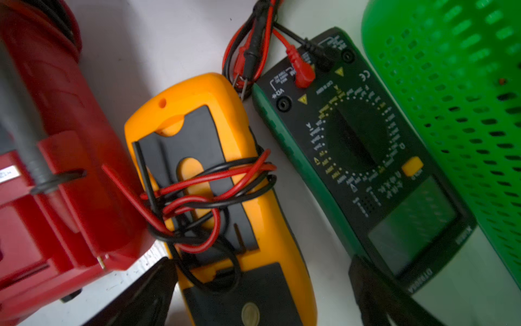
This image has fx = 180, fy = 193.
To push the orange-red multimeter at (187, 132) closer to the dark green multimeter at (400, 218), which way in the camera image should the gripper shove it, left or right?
right
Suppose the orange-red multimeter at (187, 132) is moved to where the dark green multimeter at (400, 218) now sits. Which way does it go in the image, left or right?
right
